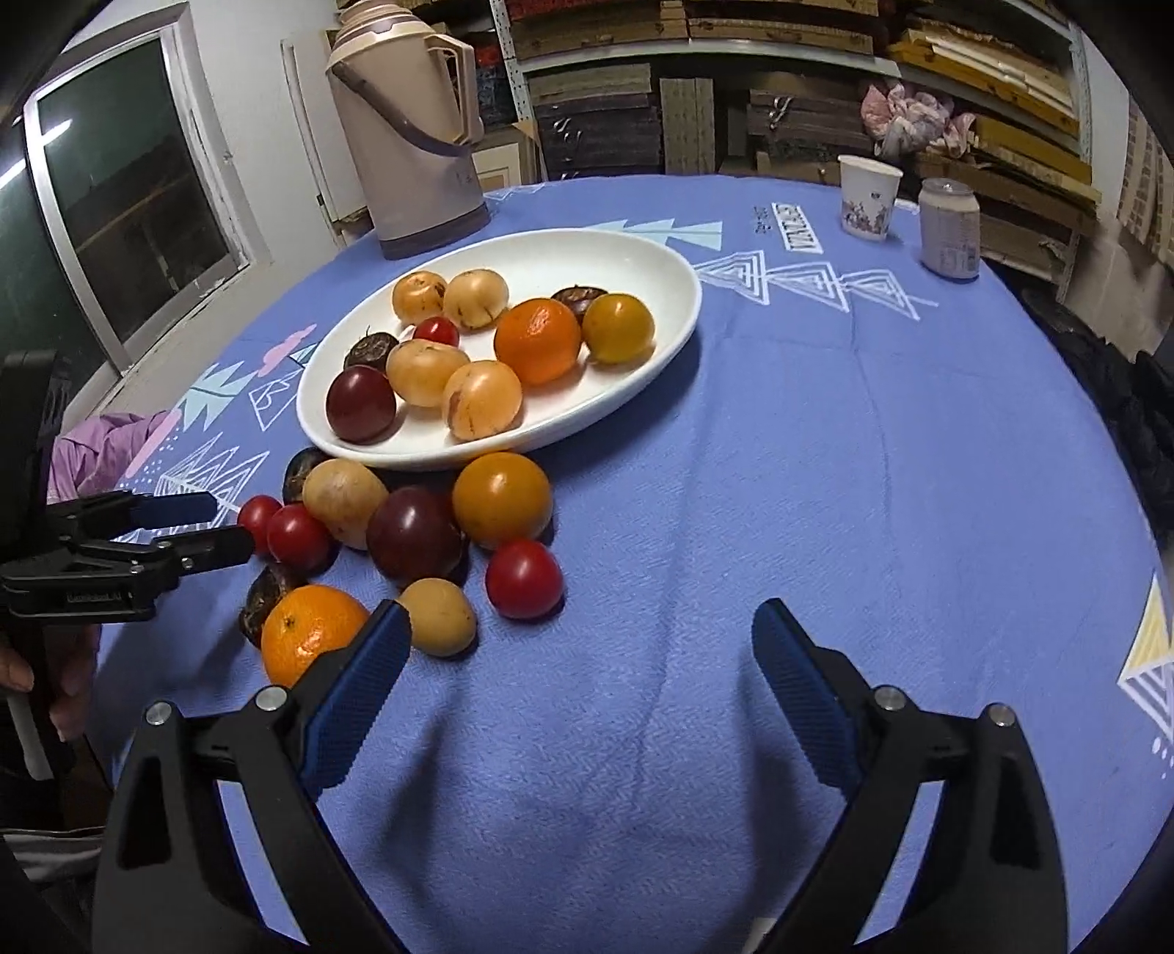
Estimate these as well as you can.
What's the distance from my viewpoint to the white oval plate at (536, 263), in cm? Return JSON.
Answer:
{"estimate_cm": 33}
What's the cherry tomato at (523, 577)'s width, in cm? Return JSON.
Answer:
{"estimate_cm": 3}
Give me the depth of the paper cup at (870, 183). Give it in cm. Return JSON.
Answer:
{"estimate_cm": 30}
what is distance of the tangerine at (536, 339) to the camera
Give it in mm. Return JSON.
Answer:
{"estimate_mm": 209}
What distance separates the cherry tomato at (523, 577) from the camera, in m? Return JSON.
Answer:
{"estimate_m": 0.15}
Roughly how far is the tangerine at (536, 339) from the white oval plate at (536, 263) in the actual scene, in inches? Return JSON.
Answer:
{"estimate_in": 6}
